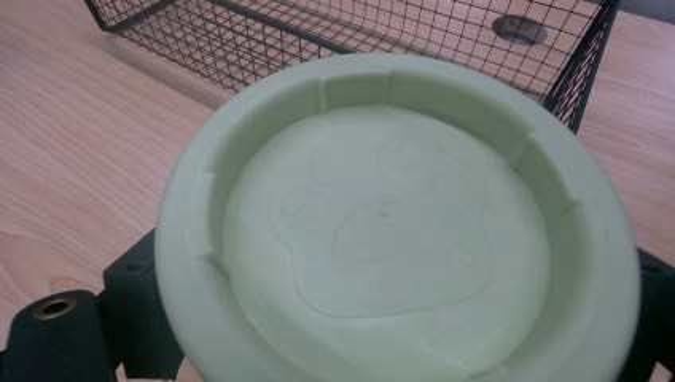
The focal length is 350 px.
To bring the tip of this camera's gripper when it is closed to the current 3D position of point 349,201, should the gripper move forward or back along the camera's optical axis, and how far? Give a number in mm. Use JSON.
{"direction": "back", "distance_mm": 37}

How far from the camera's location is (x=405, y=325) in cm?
6.1

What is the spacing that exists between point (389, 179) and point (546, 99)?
249 mm

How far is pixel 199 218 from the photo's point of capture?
0.206ft

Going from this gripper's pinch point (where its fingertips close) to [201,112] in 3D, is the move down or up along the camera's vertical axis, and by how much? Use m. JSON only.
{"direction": "up", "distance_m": 0.067}

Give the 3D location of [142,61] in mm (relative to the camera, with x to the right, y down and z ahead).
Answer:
(-169, -113, 299)

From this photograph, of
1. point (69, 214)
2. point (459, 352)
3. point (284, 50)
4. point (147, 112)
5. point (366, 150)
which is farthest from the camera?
point (284, 50)

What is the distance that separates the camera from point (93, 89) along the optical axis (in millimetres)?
281

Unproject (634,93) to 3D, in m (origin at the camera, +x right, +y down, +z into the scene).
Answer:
(0.234, -0.077, 0.271)

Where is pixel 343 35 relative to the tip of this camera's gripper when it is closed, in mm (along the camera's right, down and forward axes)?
(-3, -149, 205)

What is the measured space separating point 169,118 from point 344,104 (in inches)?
8.57

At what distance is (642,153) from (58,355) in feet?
1.040

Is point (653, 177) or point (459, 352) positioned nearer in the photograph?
point (459, 352)

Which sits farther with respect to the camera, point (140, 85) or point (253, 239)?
point (140, 85)

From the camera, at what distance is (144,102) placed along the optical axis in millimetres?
272

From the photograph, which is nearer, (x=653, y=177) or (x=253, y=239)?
(x=253, y=239)

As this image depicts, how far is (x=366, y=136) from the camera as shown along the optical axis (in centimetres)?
8.5

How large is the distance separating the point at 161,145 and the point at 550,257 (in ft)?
0.821

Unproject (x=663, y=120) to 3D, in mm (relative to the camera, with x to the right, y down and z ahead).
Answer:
(241, -52, 254)

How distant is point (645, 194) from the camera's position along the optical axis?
219 mm

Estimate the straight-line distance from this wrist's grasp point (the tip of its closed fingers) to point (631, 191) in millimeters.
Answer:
210

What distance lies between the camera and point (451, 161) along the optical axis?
3.19 inches

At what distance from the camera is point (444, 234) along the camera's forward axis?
71mm

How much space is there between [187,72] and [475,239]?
0.290m

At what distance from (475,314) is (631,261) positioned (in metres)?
0.028

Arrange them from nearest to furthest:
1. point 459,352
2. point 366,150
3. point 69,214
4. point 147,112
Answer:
point 459,352, point 366,150, point 69,214, point 147,112

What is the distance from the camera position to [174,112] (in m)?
0.266
